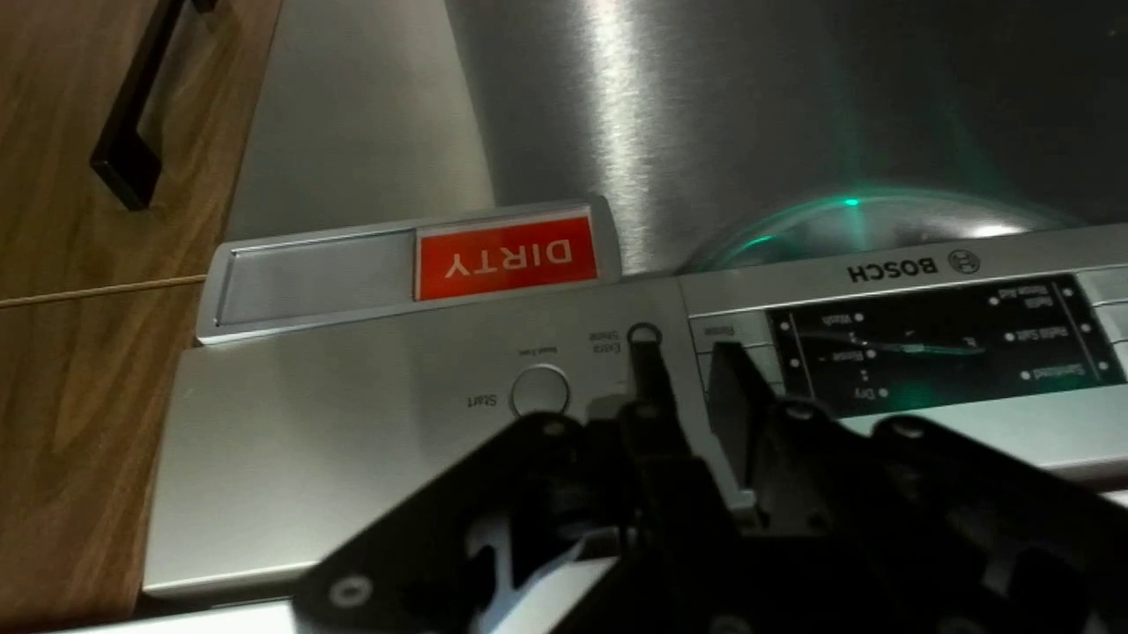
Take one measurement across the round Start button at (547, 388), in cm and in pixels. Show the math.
True span ~ 2.2 cm
Opposite edges: (509, 392), (570, 387)
Apparent span = sqrt((570 - 509)**2 + (392 - 387)**2) = 61 px
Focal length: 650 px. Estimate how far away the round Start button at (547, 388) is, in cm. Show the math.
Distance from the camera = focal length * true span / apparent span = 650 * 2.2 / 61 = 23.4 cm
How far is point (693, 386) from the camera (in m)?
0.23
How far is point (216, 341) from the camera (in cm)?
26.0
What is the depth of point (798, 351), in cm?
23.9
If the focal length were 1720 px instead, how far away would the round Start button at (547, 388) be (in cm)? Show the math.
Distance from the camera = focal length * true span / apparent span = 1720 * 2.2 / 61 = 62.0 cm
